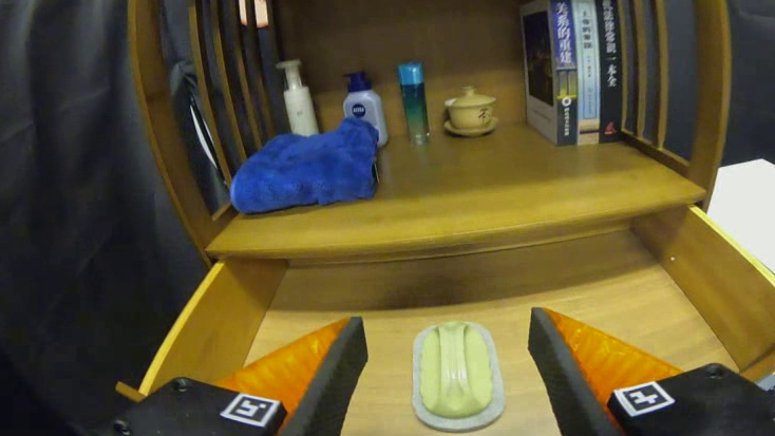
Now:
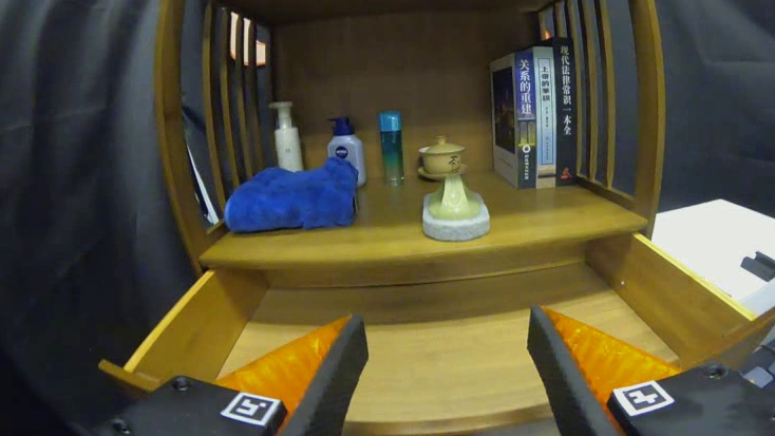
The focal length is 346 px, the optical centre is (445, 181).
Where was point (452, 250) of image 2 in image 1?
[484, 230]
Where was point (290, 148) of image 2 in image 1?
[302, 109]
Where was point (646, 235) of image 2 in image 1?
[703, 208]
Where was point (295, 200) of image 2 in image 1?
[305, 174]
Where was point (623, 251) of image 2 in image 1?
[676, 224]
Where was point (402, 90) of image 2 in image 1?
[423, 39]
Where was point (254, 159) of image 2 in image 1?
[263, 125]
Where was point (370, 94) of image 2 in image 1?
[387, 45]
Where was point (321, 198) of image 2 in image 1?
[336, 170]
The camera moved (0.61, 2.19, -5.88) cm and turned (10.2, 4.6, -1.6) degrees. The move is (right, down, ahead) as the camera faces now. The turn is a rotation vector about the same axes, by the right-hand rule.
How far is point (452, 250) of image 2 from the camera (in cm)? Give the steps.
Same point in image 1: (484, 230)
Lens distortion: too large to triangulate
Depth by eye ~ 35.1 cm
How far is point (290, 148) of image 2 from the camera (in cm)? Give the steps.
Same point in image 1: (302, 109)
Lens distortion: too large to triangulate
Depth by eye ~ 57.8 cm
